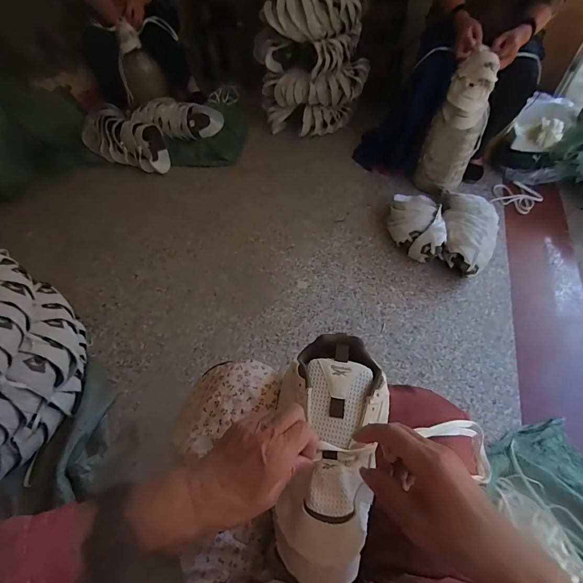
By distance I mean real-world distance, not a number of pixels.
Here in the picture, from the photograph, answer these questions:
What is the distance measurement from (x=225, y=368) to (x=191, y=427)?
8.1 centimetres

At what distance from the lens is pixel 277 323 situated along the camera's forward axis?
100.5cm

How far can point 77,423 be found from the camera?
29.94 inches

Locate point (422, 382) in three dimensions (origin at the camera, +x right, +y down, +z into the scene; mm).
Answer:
(346, 241, 900)

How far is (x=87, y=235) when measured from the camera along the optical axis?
4.124 feet

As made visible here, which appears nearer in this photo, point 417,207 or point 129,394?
point 129,394

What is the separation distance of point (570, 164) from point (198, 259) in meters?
1.510

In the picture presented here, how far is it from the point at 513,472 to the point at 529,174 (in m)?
1.250

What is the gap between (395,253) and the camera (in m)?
1.181

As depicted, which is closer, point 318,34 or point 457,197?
point 457,197

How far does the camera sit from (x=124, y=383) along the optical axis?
35.28 inches

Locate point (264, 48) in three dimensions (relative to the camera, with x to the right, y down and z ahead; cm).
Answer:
(-12.6, -111.4, 155.7)

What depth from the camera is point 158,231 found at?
127.4 centimetres

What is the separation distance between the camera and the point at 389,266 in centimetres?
114.8

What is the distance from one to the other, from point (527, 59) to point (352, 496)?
1.442m

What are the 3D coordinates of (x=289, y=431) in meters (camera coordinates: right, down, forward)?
(-0.002, 0.134, 0.324)

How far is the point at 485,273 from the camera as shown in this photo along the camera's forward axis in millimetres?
1139

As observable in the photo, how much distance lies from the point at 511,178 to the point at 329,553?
165.0 centimetres

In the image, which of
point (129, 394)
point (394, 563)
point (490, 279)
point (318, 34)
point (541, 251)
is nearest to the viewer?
point (394, 563)

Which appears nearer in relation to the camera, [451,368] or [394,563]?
[394,563]

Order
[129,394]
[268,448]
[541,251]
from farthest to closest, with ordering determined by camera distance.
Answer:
[541,251]
[129,394]
[268,448]

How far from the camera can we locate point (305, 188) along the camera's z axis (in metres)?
1.431

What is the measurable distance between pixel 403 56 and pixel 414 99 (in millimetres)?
534
